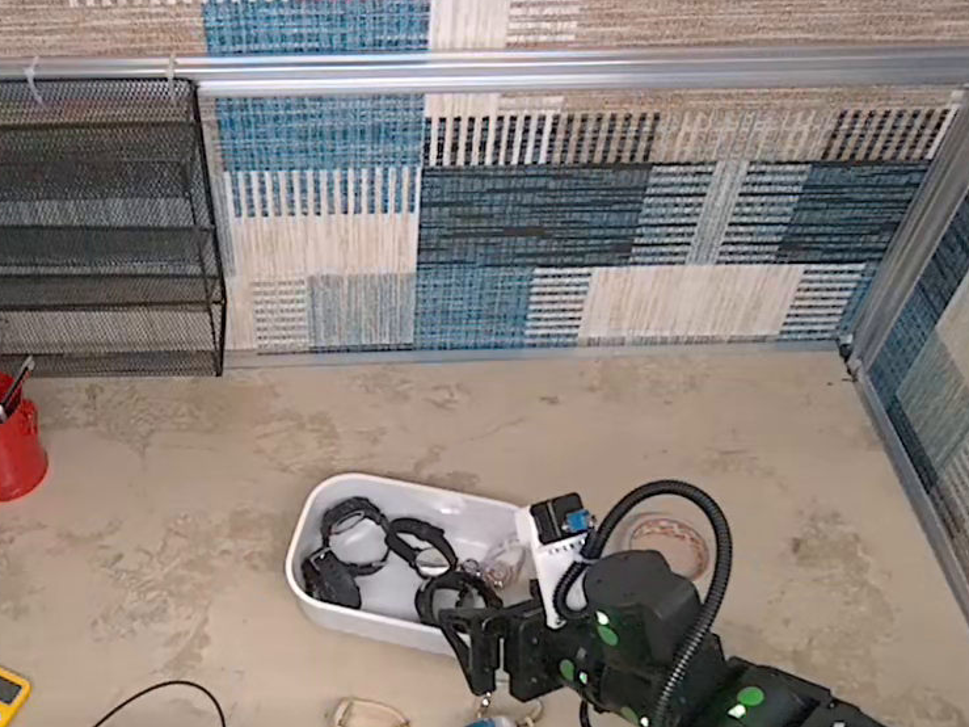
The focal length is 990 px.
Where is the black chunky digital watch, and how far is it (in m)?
(327, 579), 0.962 m
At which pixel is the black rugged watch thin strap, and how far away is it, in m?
(355, 532), 1.069 m
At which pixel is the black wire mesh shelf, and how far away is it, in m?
(50, 225), 1.121 m
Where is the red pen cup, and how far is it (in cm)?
(7, 461), 110.3 cm
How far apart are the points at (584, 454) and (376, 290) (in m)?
0.315
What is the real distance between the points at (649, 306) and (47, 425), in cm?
74.5
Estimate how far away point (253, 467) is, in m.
1.139
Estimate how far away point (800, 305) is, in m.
1.232
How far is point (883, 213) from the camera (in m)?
1.125
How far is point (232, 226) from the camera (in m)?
1.125
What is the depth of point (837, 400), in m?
1.194
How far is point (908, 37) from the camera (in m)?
0.957
